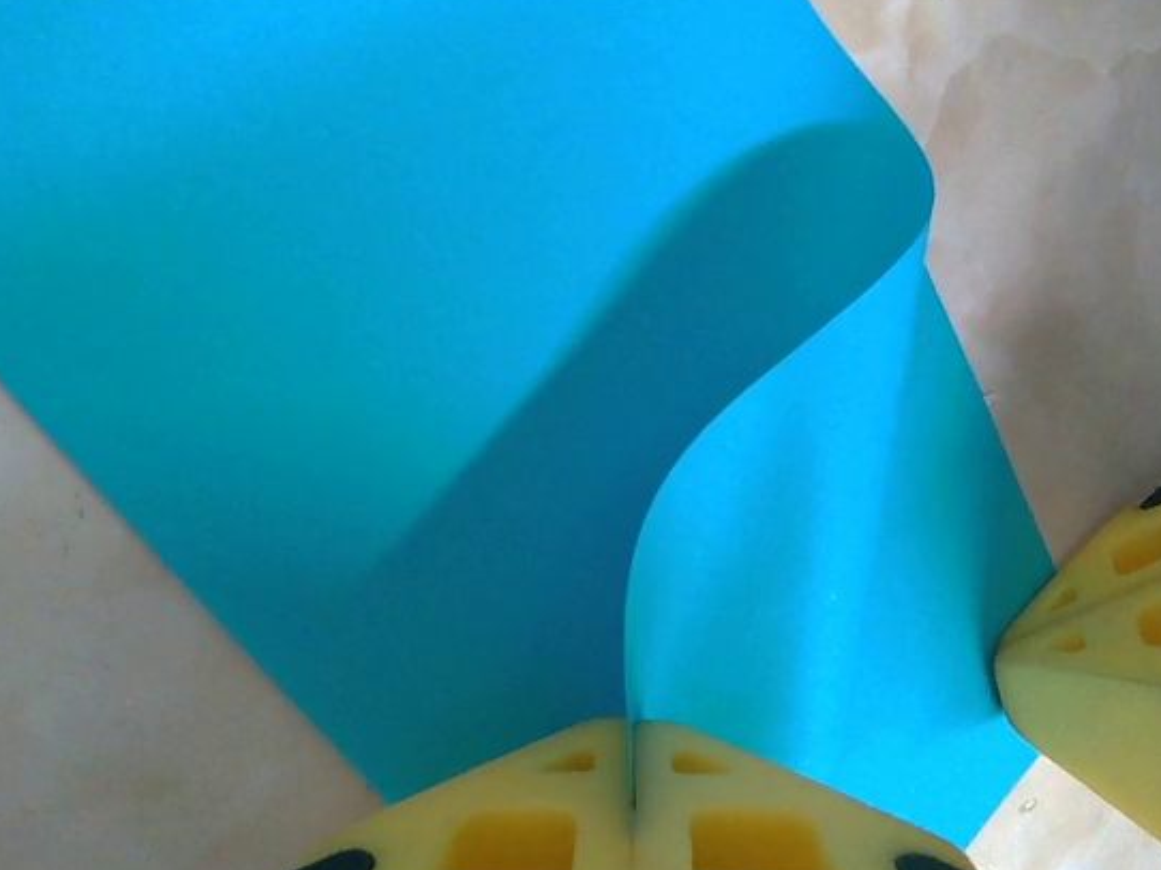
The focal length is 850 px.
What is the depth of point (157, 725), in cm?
7.9
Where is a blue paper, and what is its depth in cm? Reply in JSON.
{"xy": [375, 251], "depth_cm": 8.5}
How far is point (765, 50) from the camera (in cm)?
10.4
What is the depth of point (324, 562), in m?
0.085
